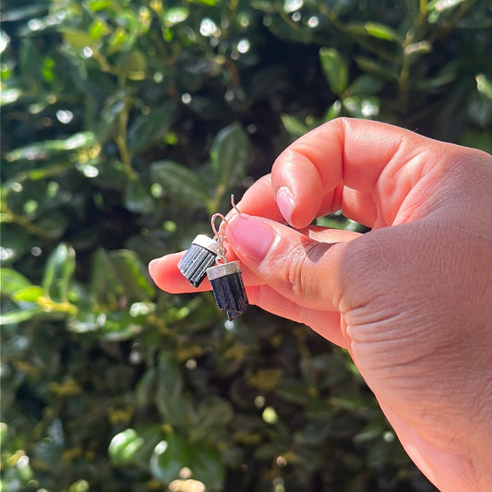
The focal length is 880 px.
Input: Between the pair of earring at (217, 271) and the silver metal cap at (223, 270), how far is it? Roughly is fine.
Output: 2 millimetres.
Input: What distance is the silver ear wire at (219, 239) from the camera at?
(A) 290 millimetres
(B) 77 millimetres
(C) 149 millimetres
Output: (A)
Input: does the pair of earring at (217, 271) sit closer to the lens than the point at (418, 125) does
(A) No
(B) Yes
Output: (B)
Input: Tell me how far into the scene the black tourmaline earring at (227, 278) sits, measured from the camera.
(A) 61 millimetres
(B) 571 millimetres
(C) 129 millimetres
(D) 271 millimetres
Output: (D)
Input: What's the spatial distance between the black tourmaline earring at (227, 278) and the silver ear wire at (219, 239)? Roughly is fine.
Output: 22 millimetres.
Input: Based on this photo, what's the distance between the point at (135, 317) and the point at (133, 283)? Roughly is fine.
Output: 13 millimetres.
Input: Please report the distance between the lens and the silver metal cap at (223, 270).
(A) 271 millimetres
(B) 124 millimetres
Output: (A)
